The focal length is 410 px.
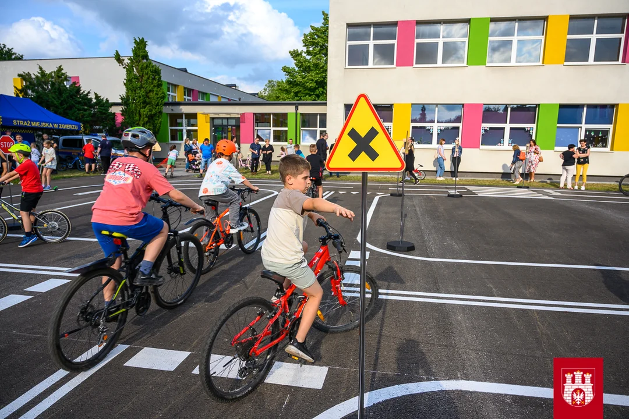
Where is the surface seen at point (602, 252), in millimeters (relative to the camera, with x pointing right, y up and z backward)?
(5260, -792, -7523)

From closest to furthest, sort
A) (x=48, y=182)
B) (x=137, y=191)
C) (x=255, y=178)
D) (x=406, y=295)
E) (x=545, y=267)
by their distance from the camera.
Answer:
(x=137, y=191), (x=406, y=295), (x=545, y=267), (x=48, y=182), (x=255, y=178)

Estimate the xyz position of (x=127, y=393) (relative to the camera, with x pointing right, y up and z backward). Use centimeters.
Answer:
(-143, -141, -315)

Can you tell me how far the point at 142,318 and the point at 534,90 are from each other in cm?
2287

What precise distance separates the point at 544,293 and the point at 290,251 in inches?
155

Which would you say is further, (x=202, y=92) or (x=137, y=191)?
(x=202, y=92)

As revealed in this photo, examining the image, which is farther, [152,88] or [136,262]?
[152,88]

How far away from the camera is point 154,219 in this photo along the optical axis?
168 inches

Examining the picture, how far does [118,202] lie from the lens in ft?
12.8

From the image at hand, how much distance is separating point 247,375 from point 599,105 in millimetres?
24444

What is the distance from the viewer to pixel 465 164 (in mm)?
22500

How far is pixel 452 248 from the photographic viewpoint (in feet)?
25.4

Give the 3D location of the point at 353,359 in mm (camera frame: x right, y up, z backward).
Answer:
(354, -1356, -3711)

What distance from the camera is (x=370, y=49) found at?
76.2 feet

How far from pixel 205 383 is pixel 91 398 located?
0.93 metres

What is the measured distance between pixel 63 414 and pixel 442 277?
15.9ft

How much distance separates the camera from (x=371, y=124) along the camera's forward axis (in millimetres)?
3119

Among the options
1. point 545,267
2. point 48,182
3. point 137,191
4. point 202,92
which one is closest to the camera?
point 137,191

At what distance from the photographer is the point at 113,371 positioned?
347 centimetres

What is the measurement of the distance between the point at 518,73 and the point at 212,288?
21.7m

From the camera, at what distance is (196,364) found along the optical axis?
11.8 ft

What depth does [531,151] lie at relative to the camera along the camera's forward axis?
19.7 meters

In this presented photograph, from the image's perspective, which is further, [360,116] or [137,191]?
[137,191]
